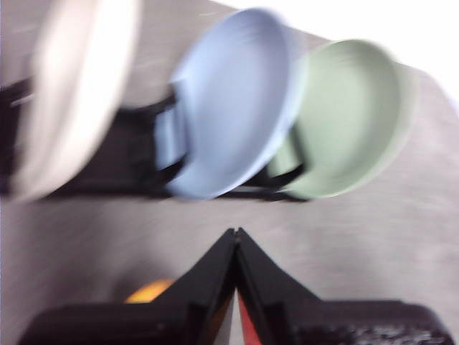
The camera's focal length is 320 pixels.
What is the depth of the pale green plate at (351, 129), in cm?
37.5
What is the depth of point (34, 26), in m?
0.423
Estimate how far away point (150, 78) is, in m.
0.465
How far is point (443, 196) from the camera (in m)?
0.637
